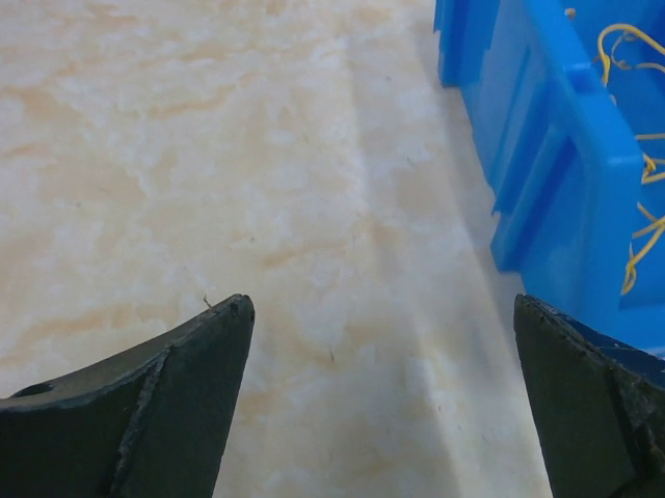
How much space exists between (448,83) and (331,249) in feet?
0.460

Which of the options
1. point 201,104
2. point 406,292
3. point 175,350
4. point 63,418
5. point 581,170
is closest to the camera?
point 63,418

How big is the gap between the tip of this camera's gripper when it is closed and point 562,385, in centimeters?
6.2

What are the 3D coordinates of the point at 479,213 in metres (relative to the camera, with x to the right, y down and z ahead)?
(0.080, -0.019, 0.236)

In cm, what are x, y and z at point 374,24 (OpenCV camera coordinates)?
(3.1, -16.6, 32.8)

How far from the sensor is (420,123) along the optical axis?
0.894ft

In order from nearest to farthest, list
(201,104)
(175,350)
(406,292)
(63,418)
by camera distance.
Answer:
(63,418) → (175,350) → (406,292) → (201,104)

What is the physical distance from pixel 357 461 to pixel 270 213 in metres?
0.133

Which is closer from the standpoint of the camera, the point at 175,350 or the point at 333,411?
the point at 175,350

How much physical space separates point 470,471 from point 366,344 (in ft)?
0.223

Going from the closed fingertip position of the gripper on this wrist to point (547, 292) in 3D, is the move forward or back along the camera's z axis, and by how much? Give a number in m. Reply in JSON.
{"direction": "forward", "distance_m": 0.029}

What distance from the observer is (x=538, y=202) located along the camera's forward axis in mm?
164

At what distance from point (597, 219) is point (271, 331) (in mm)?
149

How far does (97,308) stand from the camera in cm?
23.1

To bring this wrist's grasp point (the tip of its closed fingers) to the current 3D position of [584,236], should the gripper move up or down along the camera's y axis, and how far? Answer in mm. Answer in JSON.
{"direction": "up", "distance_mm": 23}

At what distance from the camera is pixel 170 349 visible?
3.98 inches

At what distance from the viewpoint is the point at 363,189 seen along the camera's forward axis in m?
0.251

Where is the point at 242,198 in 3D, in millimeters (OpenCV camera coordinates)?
(-49, -28, 257)

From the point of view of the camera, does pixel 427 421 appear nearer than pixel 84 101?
Yes

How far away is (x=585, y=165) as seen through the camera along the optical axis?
119mm

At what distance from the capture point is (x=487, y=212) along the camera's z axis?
0.771 feet

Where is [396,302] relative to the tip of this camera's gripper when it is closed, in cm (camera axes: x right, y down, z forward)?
(1.5, 0.6, 6.7)

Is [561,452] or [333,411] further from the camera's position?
[333,411]

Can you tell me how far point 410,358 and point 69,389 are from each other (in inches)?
5.79

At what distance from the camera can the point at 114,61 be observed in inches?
13.03

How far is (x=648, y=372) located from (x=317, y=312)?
0.154m

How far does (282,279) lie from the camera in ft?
0.749
